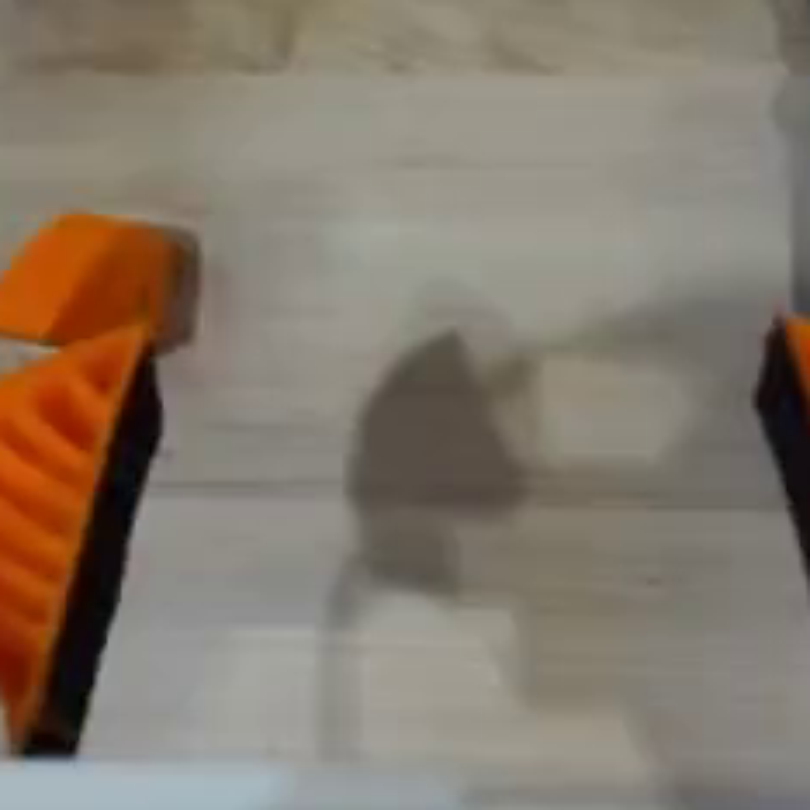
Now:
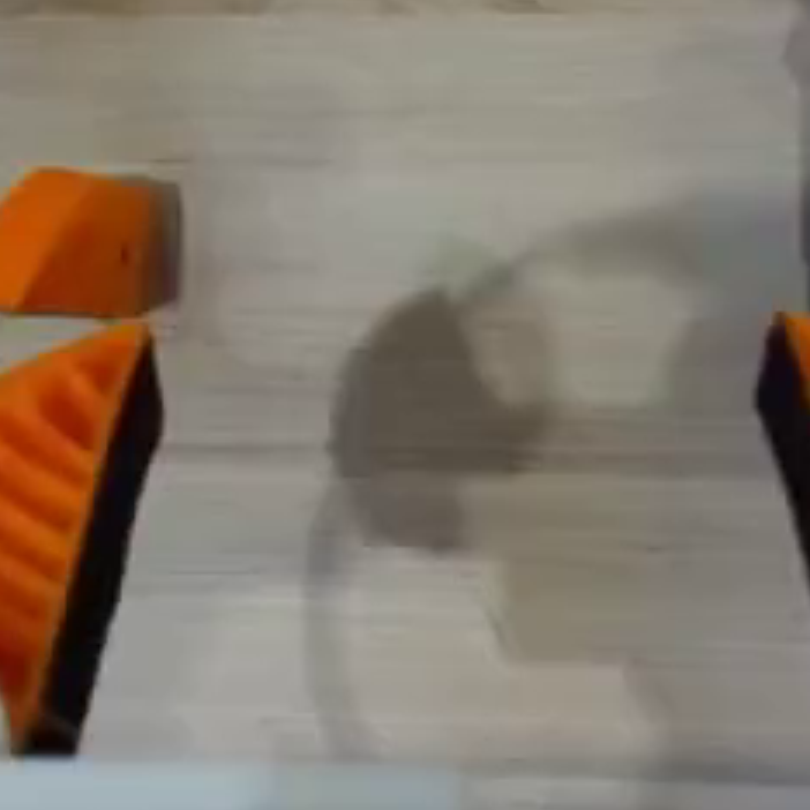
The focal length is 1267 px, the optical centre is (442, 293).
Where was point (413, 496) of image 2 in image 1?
[420, 532]
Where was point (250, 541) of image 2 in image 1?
[262, 576]
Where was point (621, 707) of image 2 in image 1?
[621, 740]
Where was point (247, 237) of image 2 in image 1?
[262, 282]
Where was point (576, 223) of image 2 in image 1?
[576, 269]
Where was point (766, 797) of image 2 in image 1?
out of view
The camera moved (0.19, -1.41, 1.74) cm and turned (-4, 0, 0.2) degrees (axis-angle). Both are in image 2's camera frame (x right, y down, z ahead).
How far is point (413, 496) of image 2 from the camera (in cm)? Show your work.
In image 1: (420, 532)
Lens distortion: small
With the camera's turn undone = (420, 532) rotated by (4, 0, -0.2) degrees = (421, 442)
Disparity in y = 442 − 496 = -54 px
Pixels from centre = 442 − 293 = 149 px
Depth = (focal length × move down − pixels from centre × move ahead) ÷ disparity = (1267 × (-1.41) − 149 × 1.74) ÷ (-54) = (-1786.47 − 259.26) ÷ (-54) = -2045.73 ÷ (-54) = 37.9 cm
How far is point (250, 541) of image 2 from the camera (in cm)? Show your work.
In image 1: (262, 576)
Lens distortion: small
With the camera's turn undone = (262, 576) rotated by (4, 0, -0.2) degrees = (265, 485)
Disparity in y = 485 − 541 = -56 px
Pixels from centre = 485 − 293 = 192 px
Depth = (focal length × move down − pixels from centre × move ahead) ÷ disparity = (1267 × (-1.41) − 192 × 1.74) ÷ (-56) = (-1786.47 − 334.08) ÷ (-56) = -2120.55 ÷ (-56) = 37.9 cm
